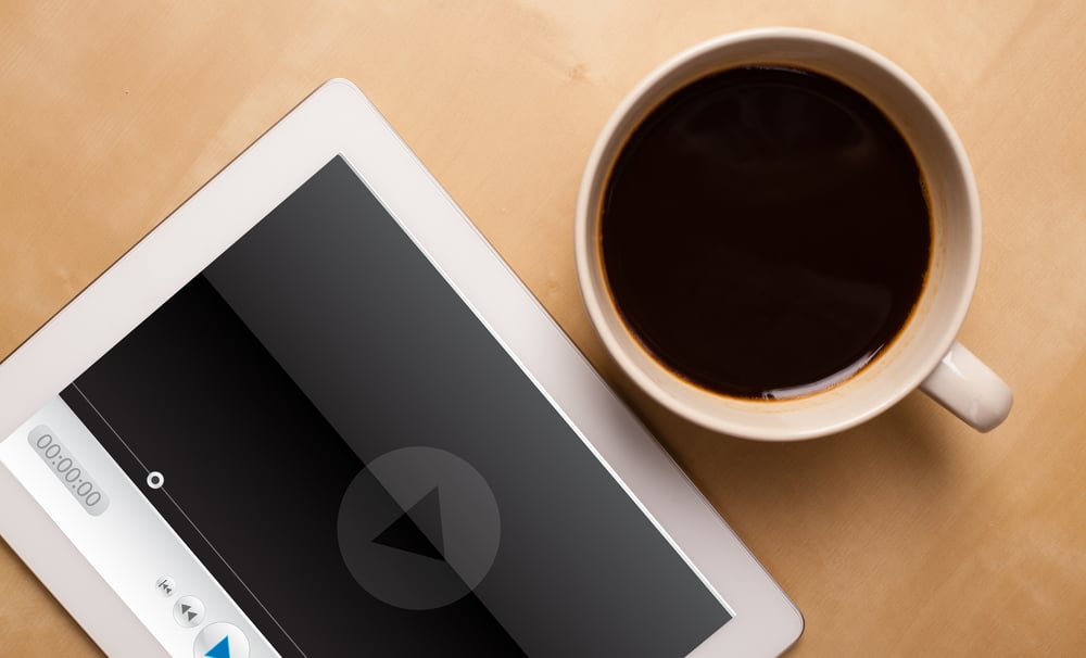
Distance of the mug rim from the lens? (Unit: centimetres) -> around 34.9cm
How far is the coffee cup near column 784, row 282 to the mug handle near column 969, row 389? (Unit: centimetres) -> around 6.1cm
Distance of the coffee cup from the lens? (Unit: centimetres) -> around 36.1cm
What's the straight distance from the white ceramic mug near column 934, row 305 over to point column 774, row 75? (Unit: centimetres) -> around 8.1cm
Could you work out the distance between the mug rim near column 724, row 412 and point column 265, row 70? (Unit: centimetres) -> around 18.2cm
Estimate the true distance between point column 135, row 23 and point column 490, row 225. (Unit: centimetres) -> around 13.1cm
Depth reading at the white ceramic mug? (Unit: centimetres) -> around 34.7cm
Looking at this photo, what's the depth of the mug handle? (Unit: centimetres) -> around 33.5cm
